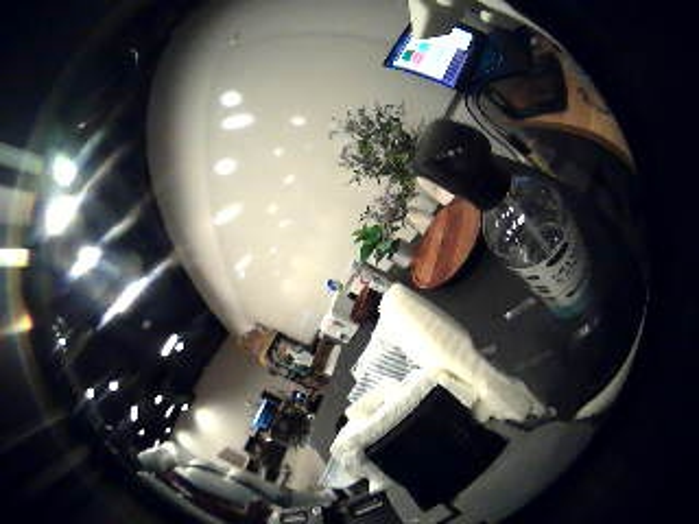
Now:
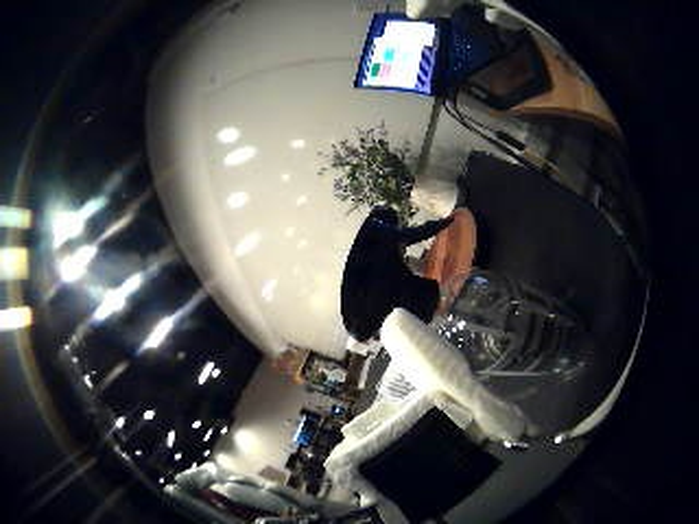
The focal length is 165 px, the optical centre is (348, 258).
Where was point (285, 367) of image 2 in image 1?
[250, 347]
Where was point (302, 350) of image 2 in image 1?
[269, 331]
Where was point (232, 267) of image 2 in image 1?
[209, 235]
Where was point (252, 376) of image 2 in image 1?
[215, 354]
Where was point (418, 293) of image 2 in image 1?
moved
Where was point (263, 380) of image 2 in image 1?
[226, 359]
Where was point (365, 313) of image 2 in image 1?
moved
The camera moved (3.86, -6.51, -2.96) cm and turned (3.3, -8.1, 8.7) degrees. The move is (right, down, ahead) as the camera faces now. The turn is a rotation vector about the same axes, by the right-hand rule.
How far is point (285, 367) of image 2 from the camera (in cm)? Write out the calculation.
In image 1: (250, 347)
Lens distortion: too large to triangulate
Depth by eye ≈ 220.2 cm
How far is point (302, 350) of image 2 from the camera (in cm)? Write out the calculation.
In image 1: (269, 331)
Lens distortion: too large to triangulate
Depth by eye ≈ 243.4 cm
